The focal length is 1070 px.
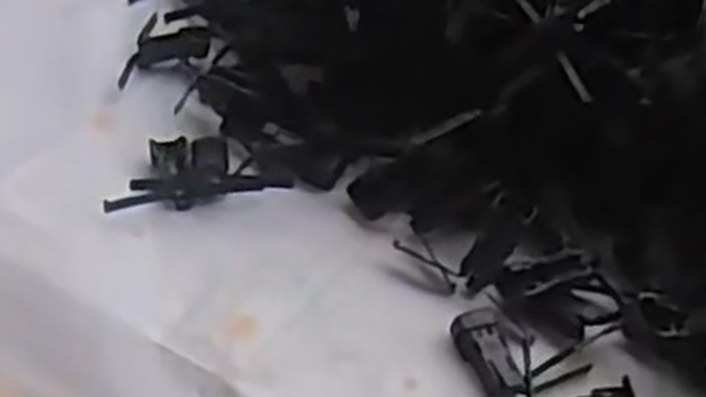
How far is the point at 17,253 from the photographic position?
20.26 inches

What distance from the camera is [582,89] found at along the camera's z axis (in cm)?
52.4

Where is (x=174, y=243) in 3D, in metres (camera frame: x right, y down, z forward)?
(-0.091, 0.023, 0.539)

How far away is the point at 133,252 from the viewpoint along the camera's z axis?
0.530 m

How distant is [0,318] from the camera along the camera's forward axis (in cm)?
48.2

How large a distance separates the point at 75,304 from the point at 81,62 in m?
0.203

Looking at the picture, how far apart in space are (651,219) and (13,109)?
0.353 metres

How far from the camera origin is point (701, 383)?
0.491 m

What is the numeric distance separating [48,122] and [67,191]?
63mm

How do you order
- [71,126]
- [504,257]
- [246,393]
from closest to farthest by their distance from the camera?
[246,393] < [504,257] < [71,126]

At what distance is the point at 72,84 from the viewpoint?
62.8 centimetres

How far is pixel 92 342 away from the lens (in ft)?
1.572

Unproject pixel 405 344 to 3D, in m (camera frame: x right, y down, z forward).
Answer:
(0.025, 0.068, 0.497)

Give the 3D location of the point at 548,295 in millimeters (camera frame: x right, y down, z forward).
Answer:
(92, 46, 510)

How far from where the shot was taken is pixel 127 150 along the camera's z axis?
0.591 m

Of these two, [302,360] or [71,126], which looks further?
[71,126]

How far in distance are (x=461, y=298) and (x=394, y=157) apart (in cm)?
8.7

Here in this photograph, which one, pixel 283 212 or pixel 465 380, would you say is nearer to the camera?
pixel 465 380

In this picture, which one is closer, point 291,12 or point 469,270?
point 469,270

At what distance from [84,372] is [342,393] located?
4.56 inches

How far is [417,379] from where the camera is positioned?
1.581 ft

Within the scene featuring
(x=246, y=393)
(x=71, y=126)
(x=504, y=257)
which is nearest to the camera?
(x=246, y=393)

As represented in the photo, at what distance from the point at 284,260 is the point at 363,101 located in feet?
0.352
